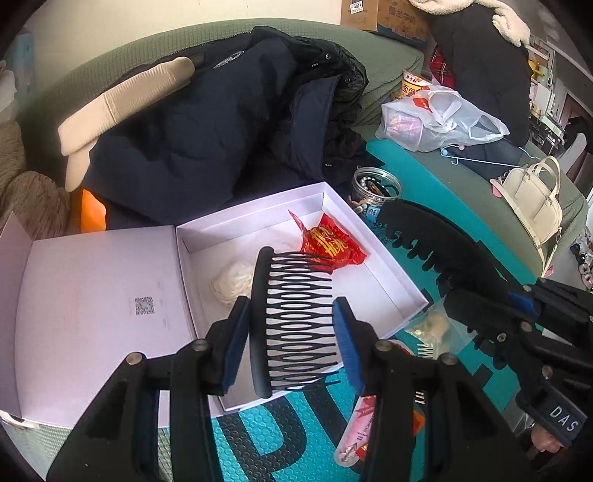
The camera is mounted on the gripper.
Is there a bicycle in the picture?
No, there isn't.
Let me know whether the open white cardboard box @ 372,240 is farther from the camera than 80 cm. True or false?
False
Estimate the real-world distance between the point at 244,431 and the open white cardboard box @ 372,240. [cm]
29.6 cm
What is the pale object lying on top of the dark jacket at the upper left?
It is a long beige item that looks like knitted or ribbed fabric.
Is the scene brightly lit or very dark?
Brightly lit
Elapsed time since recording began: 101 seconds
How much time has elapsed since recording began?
101 seconds have elapsed since recording began.
From this vantage point, how far off is the point @ 330,245? [cm]
31.5 cm
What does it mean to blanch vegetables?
Boil them briefly, then cool them quickly in ice water.
